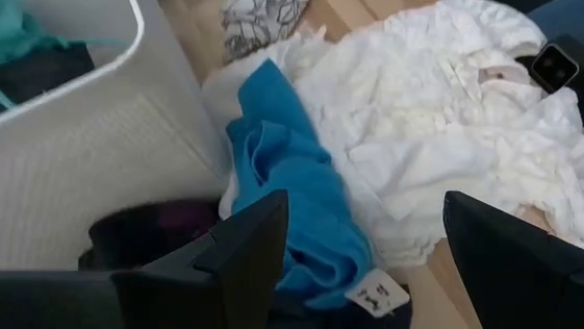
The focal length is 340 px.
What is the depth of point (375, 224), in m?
0.33
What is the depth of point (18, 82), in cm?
29.5
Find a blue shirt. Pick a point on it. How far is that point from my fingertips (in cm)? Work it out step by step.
Where the fingertips would meet: at (367, 203), depth ≈ 11.0 cm
Blue shirt: at (286, 179), depth ≈ 26.1 cm
Ahead = object depth - fingertip depth = 26.1 - 11.0 = 15.1 cm
Right of the fingertips ≈ -4.8 cm
Down from the fingertips ≈ 0.8 cm
Straight-line distance = √(ahead² + right² + down²) = √(15.1² + (-4.8)² + 0.8²) = 15.9 cm
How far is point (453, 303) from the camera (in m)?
0.30
